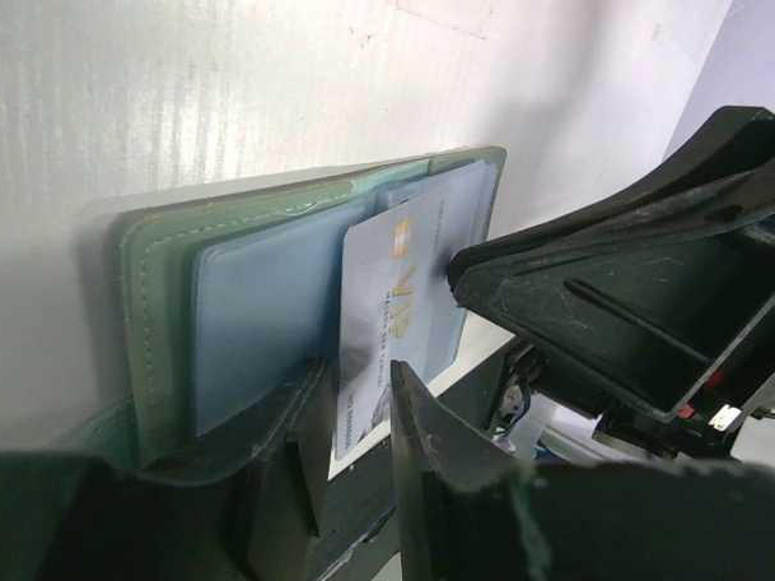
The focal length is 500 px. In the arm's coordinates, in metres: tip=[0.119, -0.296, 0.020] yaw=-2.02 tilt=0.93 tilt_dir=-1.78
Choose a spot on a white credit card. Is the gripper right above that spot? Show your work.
White credit card: at (400, 315)
Where the gripper would land: (346, 358)
Gap right in the picture ≈ 0.029 m
Gap up in the picture ≈ -0.003 m
Picture right, in the arm's axes = (cos(yaw), sin(yaw)) = (cos(-2.02), sin(-2.02)) = (-0.434, -0.901)
Picture up, in the arm's axes = (-sin(yaw), cos(yaw)) = (0.901, -0.434)
Move = gap right · picture right + gap up · picture up = 0.029 · (-0.434, -0.901) + (-0.003) · (0.901, -0.434) = (-0.015, -0.025) m
New position = tip + move = (0.119, -0.296) + (-0.015, -0.025) = (0.104, -0.321) m
Length of the move = √((-0.015)² + (-0.025)²) = 0.029 m
Lined up (within 0.02 m)? 0.029 ≥ 0.02, so no
